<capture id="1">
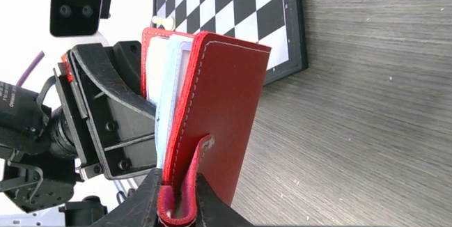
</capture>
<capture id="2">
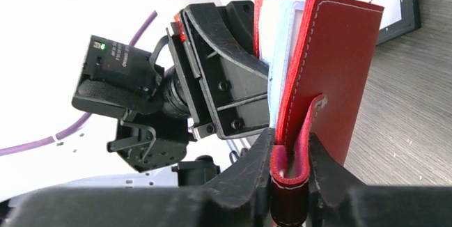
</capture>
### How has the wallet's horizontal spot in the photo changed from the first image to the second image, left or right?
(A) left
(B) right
(B)

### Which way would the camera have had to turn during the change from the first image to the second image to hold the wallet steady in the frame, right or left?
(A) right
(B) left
(A)

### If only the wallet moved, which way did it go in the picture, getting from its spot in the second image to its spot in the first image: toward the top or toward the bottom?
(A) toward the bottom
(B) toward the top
(A)

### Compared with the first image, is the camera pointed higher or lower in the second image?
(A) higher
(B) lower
(B)

